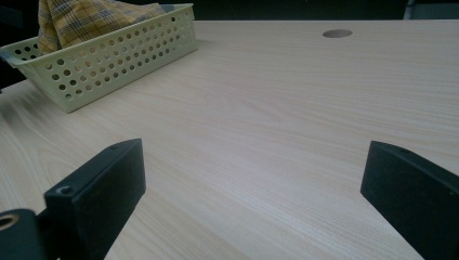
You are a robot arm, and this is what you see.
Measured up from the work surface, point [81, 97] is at 16 millimeters.
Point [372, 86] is 0 millimeters above the work surface.
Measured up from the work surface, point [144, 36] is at 63 millimeters.
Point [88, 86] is 24 millimeters above the work surface.
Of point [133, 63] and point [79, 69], point [79, 69] is higher.
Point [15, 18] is 126 millimeters above the work surface.
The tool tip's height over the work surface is 73 millimeters.
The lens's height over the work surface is 145 millimeters.
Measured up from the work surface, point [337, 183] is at 0 millimeters.
